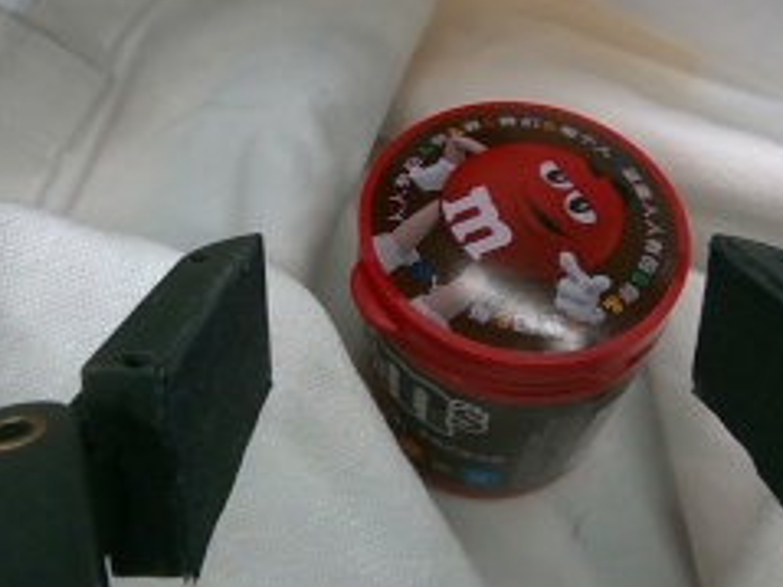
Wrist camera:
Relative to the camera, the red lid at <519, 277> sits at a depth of 5.0 inches.
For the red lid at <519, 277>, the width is 2.4 inches.
